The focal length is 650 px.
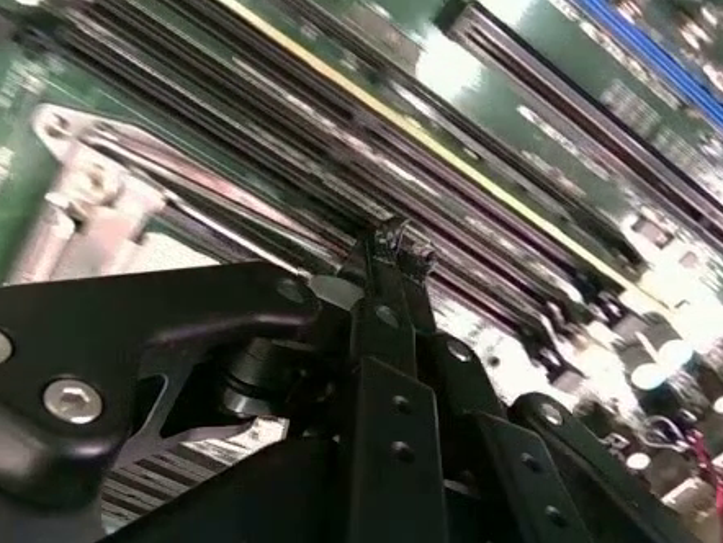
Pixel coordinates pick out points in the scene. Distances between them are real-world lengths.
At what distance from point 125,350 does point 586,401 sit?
0.149 m

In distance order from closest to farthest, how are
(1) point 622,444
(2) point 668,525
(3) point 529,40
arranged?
(2) point 668,525 < (3) point 529,40 < (1) point 622,444

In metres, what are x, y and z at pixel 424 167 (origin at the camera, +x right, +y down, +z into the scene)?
(0.014, -0.024, 0.151)

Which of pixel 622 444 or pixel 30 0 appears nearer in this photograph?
pixel 30 0

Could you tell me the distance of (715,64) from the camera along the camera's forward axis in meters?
0.105

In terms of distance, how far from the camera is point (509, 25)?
138 mm

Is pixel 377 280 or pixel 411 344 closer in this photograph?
pixel 411 344

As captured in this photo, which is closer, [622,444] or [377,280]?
[377,280]

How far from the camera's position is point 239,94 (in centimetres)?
14.0

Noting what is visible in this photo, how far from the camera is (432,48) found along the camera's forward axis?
0.140 m

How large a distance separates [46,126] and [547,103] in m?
0.109

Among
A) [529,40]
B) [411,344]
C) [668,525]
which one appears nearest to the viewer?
[668,525]

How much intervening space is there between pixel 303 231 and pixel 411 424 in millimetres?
77

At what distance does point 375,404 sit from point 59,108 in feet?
0.327

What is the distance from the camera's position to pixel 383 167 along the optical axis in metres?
0.150

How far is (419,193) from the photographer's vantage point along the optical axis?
0.505ft

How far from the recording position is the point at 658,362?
0.175 metres

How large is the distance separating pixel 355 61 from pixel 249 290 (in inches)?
2.31

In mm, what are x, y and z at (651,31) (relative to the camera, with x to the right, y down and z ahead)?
(52, -43, 119)

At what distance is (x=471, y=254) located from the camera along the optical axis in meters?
0.163

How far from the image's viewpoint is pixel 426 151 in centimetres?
14.9

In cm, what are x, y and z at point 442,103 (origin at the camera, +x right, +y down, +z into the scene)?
(1.8, -3.7, 14.5)

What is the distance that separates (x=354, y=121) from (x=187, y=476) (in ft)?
0.409
